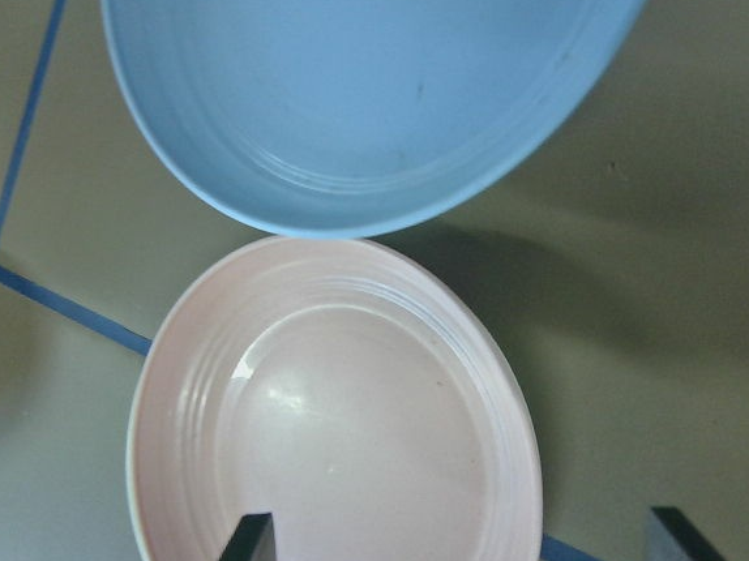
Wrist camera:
To be in line with the pink plate at <342, 448>, the fingertips should slide four centimetres to the left.
The forward distance from the fingertips along the tool axis to the pink plate at <342, 448> is thirteen centimetres.
